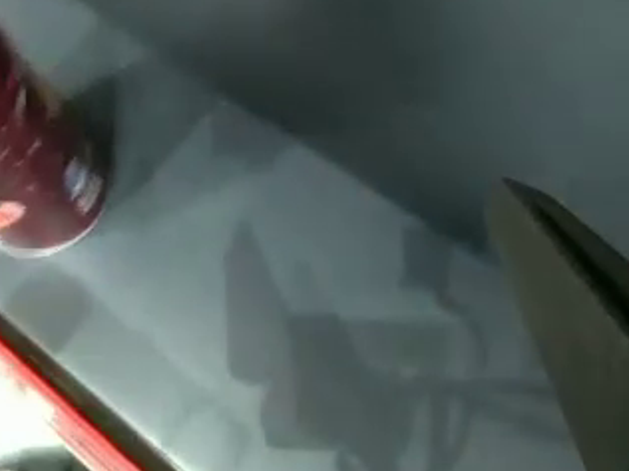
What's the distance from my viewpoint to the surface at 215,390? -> Along the camera's viewing axis, the surface at 215,390 is 0.271 m out.
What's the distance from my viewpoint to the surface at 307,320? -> Along the camera's viewing axis, the surface at 307,320 is 0.283 m out.
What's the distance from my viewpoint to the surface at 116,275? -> Along the camera's viewing axis, the surface at 116,275 is 0.284 m out.
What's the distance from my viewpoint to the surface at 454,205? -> Along the camera's viewing axis, the surface at 454,205 is 0.304 m out.
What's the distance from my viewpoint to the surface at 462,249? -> Along the camera's viewing axis, the surface at 462,249 is 0.298 m out.
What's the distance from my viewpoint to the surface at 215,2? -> Along the camera's viewing axis, the surface at 215,2 is 0.334 m out.
